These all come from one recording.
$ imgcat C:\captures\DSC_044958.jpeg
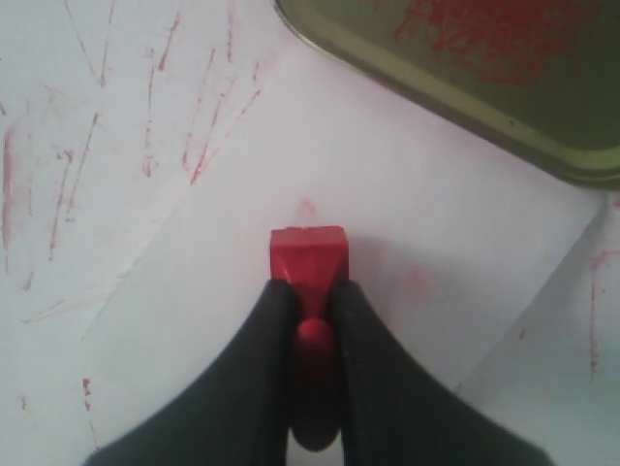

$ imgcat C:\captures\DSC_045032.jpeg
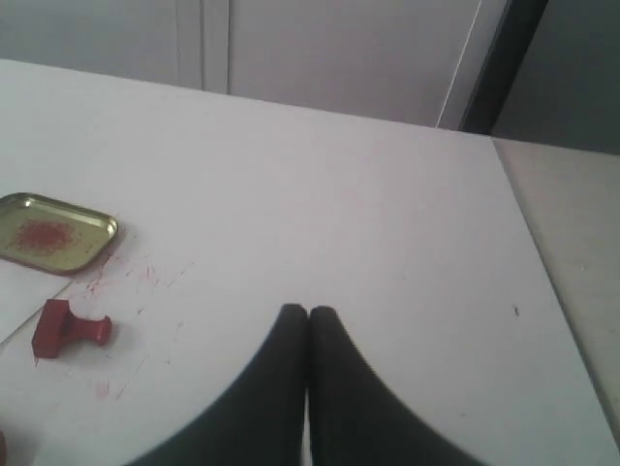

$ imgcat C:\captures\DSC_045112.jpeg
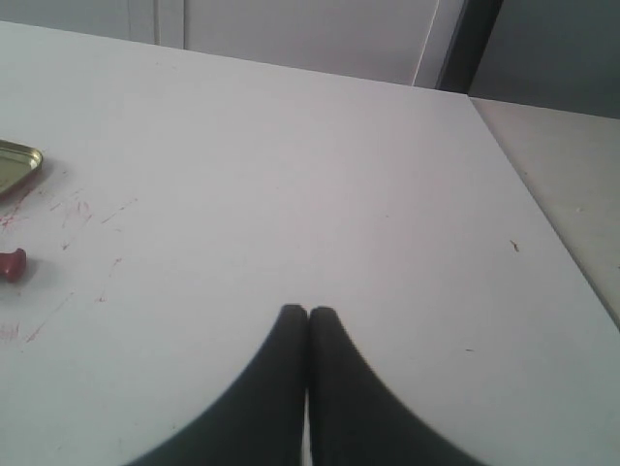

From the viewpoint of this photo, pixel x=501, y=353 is 32.0 centimeters away.
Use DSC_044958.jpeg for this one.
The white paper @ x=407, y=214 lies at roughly 15.7 centimeters from the camera.
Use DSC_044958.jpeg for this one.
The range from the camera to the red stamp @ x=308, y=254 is 11.5 centimeters.
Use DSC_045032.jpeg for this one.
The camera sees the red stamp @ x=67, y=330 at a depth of 38.8 centimeters.
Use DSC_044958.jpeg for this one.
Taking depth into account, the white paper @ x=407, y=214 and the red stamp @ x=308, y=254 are 5.4 centimeters apart.
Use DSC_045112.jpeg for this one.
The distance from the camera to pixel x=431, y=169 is 50.6 centimeters.
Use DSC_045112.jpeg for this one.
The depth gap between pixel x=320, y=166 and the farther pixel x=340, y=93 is 15.8 centimeters.
